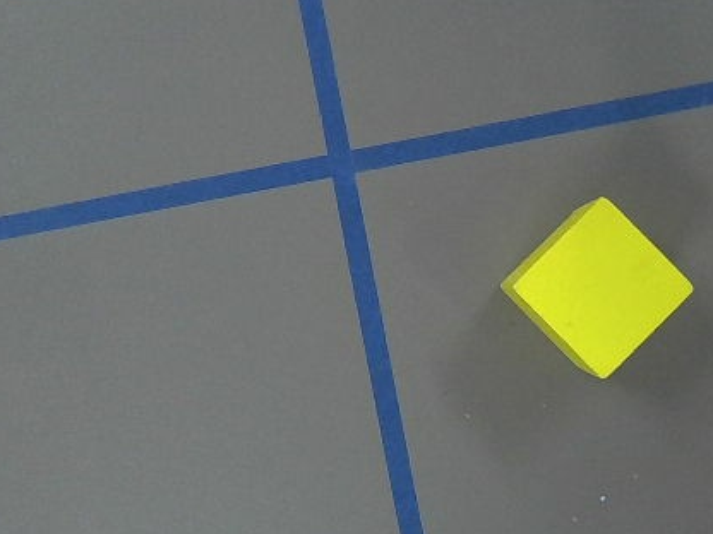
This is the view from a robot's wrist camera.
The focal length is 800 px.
Does the yellow block at column 597, row 286 have a width larger than 3.8 centimetres?
yes
In which horizontal direction must the yellow block at column 597, row 286 be translated to be centred in the frame?
left
